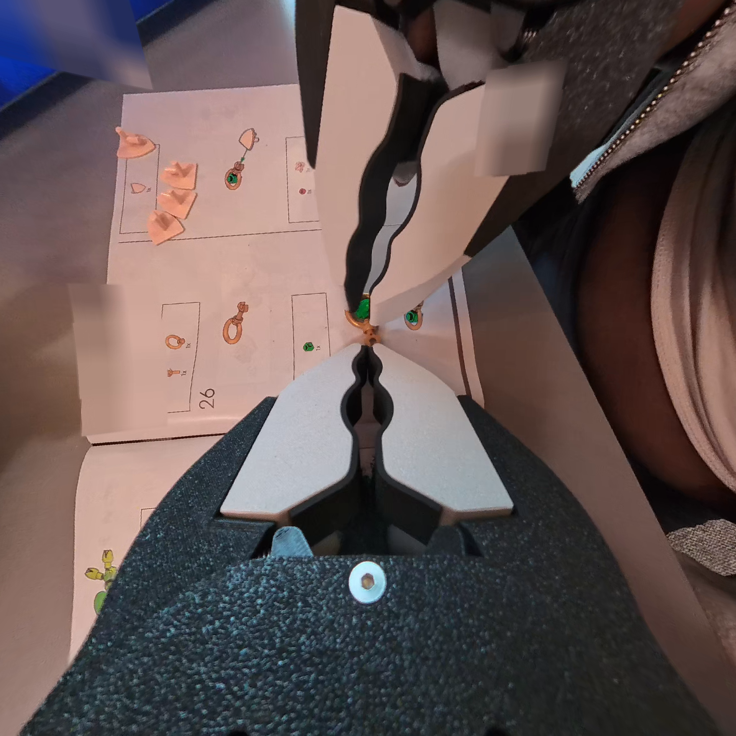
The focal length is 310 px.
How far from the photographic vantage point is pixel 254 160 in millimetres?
169

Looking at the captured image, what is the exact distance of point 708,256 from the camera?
0.142 meters

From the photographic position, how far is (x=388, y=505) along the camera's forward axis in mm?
73

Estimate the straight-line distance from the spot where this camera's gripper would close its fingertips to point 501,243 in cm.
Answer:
9.1

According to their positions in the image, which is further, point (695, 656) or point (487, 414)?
point (695, 656)

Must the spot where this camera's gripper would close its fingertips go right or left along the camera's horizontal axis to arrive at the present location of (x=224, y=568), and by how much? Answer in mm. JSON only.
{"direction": "left", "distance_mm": 26}

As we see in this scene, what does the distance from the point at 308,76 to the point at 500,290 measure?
0.116m

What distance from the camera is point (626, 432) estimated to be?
0.194m

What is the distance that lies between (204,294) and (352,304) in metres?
0.075

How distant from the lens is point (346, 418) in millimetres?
90

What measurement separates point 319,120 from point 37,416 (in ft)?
0.563

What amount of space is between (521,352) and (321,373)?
0.100 metres

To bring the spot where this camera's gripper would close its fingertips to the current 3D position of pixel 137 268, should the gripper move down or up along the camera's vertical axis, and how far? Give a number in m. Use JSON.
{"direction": "up", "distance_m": 0.041}

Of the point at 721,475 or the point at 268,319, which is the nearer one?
the point at 268,319

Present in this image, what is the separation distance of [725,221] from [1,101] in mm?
356

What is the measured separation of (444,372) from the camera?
0.146 m

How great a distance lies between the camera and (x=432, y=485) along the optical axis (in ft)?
0.226

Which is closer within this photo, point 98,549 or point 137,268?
point 98,549

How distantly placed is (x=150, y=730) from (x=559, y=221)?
0.261 meters

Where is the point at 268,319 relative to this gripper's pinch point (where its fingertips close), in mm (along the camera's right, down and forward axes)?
(-48, -15, 6)

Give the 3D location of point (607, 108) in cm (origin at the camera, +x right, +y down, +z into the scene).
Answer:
(5.3, -5.7, 6.8)

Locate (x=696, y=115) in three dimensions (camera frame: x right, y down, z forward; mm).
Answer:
(134, -103, 126)

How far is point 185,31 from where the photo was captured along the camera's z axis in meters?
0.187

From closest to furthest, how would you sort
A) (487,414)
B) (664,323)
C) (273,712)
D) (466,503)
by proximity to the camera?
(273,712) → (466,503) → (487,414) → (664,323)

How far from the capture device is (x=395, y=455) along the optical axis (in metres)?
0.076

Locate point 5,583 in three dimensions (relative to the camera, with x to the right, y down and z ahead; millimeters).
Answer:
(-146, 87, 124)

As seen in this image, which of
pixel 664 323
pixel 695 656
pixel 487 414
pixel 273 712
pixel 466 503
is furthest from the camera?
pixel 664 323
